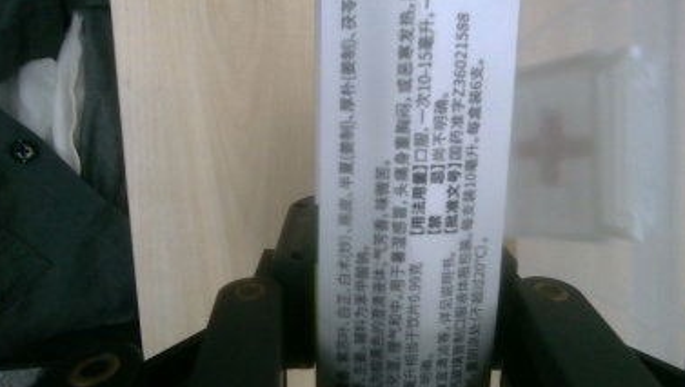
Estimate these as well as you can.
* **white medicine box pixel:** (413, 164)
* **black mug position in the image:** Not in view.
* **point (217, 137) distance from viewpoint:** 21.1 cm.
